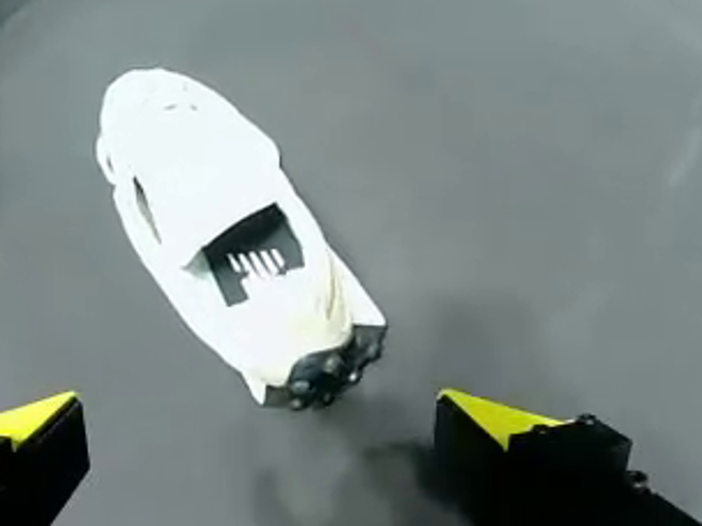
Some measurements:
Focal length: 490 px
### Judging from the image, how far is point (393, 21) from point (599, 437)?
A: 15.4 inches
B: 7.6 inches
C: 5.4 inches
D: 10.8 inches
A

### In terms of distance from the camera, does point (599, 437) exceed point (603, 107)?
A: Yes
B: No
B

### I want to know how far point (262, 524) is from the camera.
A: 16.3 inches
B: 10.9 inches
B

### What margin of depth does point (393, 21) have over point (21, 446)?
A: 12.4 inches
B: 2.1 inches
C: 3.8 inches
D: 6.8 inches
A

